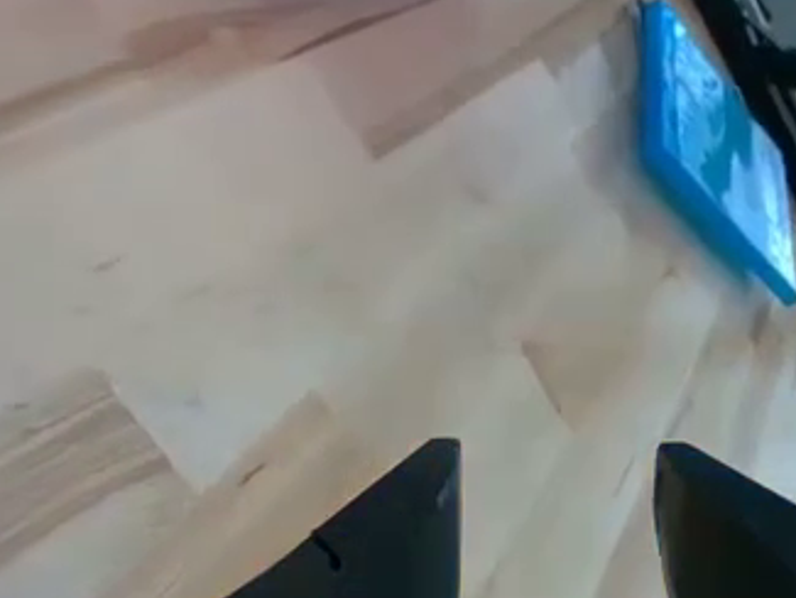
### left/right distance from the fingertips to the blue case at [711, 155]
A) left: 12 cm
B) right: 12 cm
B

### Robot self-check: advance 80 cm in gripper direction; still short of the blue case?
A) Yes
B) No
B

